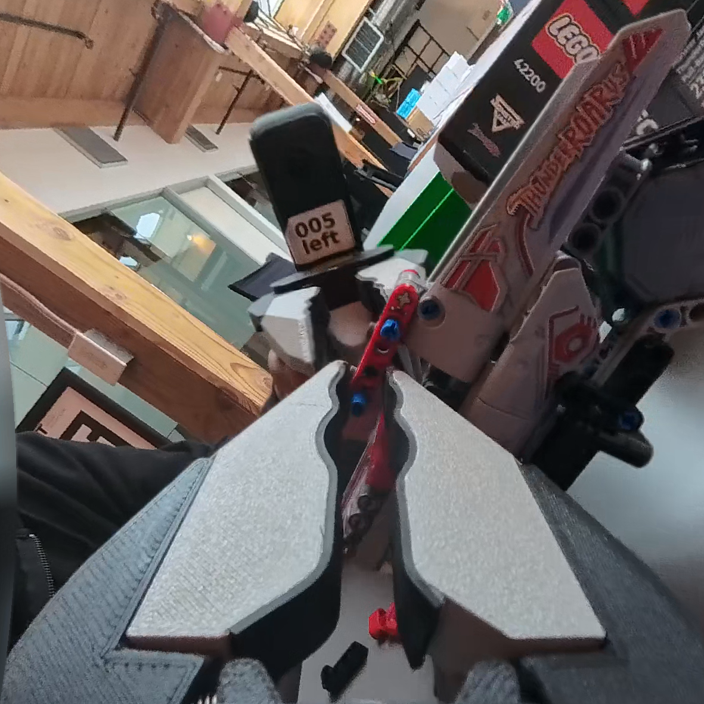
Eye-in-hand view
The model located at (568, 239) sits 13 cm from the camera.
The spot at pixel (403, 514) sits 8 cm from the camera.
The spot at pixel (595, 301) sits 14 cm from the camera.
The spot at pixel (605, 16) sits 23 cm from the camera.
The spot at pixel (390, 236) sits 60 cm from the camera.
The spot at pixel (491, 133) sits 23 cm from the camera.
